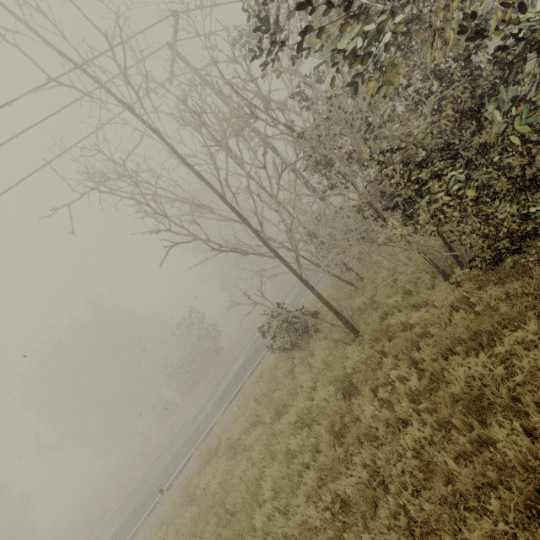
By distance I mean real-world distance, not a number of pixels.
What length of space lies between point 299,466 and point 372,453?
67.2 inches

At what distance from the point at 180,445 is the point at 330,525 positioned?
488 inches

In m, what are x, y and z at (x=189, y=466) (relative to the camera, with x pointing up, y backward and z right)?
(-8.32, -11.45, -3.42)

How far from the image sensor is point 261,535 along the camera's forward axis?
16.2 feet

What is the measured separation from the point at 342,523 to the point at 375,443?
1353 mm

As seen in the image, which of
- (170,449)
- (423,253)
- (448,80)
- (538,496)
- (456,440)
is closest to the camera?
(538,496)

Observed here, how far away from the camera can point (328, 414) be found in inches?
232

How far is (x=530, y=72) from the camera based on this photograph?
15.7ft

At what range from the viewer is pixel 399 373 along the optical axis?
5.32 m

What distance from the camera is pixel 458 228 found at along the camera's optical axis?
23.7ft

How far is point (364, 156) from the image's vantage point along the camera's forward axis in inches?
212

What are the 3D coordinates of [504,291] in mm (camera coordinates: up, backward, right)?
(-355, -4457, 3879)

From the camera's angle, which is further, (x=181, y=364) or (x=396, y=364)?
(x=181, y=364)

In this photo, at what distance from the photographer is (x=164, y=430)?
2120cm

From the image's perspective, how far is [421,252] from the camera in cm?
579

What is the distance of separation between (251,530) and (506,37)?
9.65m

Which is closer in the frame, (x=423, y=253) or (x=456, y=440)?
(x=456, y=440)

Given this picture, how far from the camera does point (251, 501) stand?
591 centimetres

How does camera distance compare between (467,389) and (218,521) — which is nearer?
(467,389)

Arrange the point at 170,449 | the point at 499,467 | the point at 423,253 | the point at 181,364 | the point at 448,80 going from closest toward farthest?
the point at 499,467
the point at 448,80
the point at 423,253
the point at 170,449
the point at 181,364
